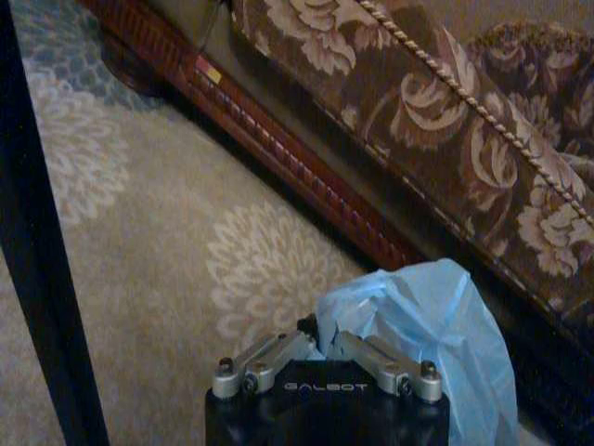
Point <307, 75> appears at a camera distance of 562 millimeters.
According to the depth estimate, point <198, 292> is 521 millimeters from the camera.
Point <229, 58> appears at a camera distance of 649 millimeters.
